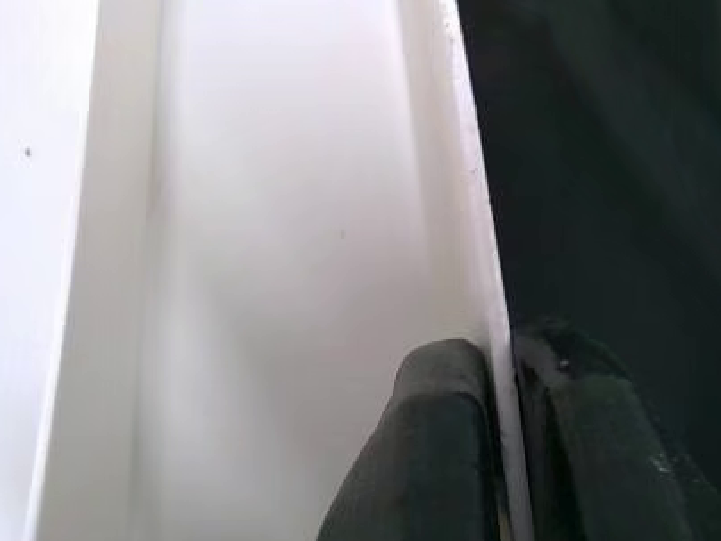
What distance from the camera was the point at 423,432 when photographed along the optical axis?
68 mm

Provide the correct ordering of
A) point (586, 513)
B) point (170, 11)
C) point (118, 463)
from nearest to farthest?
1. point (586, 513)
2. point (118, 463)
3. point (170, 11)

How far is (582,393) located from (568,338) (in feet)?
0.047

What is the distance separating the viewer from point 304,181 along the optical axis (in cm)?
16.4

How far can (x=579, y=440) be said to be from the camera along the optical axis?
63mm

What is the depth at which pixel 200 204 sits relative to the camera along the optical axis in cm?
16.3

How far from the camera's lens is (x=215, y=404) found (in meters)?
0.138

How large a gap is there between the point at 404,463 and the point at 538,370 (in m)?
0.019

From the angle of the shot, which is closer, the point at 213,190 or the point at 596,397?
the point at 596,397

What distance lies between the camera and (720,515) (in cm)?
5.9

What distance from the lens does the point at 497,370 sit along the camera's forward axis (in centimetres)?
8.5

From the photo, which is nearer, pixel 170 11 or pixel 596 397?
pixel 596 397

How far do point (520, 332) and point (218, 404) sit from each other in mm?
72

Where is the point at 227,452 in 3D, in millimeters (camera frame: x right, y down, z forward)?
(-24, 33, 133)

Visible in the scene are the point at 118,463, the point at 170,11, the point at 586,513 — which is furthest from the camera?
the point at 170,11

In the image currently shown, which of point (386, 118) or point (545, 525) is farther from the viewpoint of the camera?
point (386, 118)

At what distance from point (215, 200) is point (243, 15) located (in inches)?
2.31

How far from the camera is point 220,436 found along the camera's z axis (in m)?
0.134

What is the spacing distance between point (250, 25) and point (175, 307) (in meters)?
0.083

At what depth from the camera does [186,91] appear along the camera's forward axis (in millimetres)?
179

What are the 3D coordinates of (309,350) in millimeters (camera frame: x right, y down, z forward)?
(-10, 16, 142)

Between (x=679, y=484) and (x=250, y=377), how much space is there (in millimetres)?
95

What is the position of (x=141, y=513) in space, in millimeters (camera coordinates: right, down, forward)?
(-37, 41, 125)
